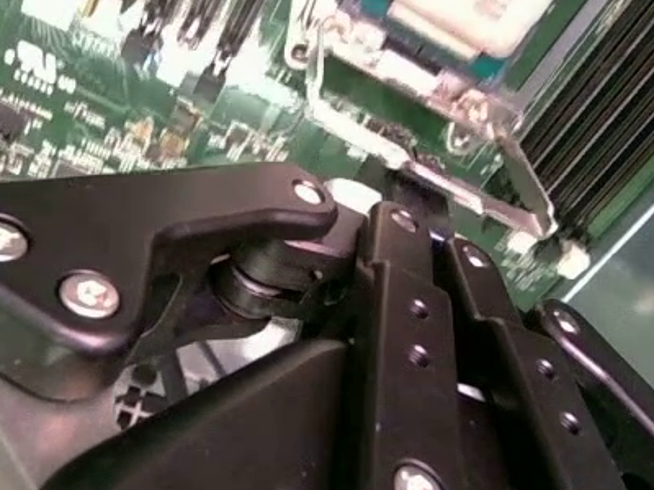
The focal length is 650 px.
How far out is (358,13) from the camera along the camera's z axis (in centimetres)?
17.2

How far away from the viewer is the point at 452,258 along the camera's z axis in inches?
4.84

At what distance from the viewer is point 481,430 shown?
0.09 meters

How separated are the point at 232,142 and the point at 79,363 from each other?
14.0 centimetres

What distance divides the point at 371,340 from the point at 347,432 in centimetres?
1.4

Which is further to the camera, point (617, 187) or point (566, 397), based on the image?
point (617, 187)

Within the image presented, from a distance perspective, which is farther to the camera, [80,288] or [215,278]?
[215,278]

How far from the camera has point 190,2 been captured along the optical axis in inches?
6.80

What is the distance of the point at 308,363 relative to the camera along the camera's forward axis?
0.08 metres

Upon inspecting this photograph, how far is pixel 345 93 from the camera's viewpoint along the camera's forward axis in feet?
0.63

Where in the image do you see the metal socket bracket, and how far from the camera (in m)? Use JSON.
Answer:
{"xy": [391, 71], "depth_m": 0.181}

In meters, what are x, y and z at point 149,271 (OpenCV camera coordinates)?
(-0.022, 0.003, 0.080)

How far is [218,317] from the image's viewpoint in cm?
10.7

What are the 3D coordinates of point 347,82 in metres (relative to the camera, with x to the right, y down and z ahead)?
(0.006, -0.048, 0.189)

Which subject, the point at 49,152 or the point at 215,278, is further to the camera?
the point at 49,152

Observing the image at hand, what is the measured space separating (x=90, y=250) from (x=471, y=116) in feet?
0.45

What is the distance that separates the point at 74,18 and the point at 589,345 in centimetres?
15.6

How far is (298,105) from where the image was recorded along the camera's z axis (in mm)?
193
